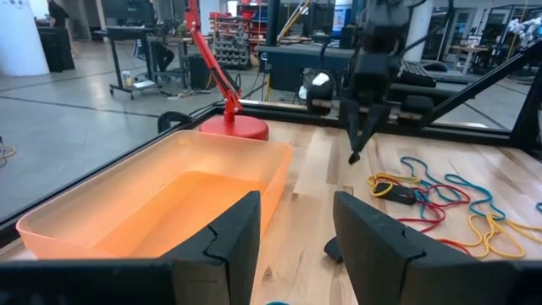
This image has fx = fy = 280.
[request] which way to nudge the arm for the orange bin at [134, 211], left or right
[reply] Left.
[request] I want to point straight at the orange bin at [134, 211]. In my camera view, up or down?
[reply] Down.
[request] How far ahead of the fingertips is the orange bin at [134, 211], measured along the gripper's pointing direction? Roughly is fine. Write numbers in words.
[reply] Two hundred four millimetres.
